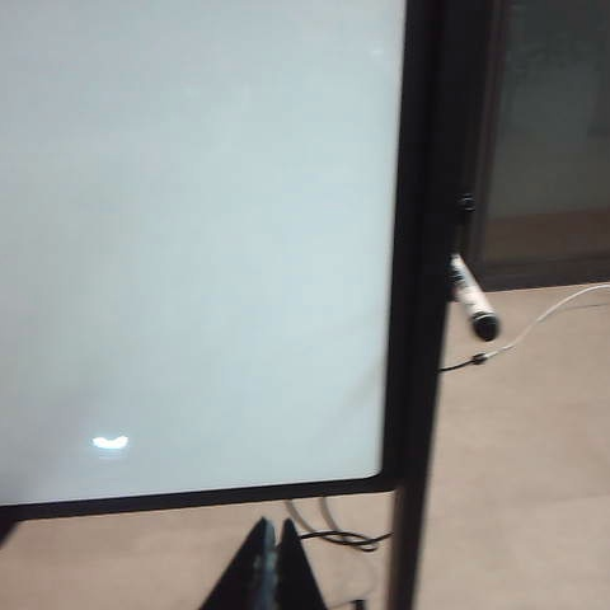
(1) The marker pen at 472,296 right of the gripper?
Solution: Yes.
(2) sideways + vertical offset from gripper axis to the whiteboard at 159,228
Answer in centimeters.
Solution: Left 9.6cm, then down 5.8cm.
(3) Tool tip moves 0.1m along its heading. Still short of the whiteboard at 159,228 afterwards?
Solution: Yes.
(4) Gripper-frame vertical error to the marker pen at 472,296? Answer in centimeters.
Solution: Down 9.5cm.
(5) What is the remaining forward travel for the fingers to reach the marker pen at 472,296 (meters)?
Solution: 0.236m.
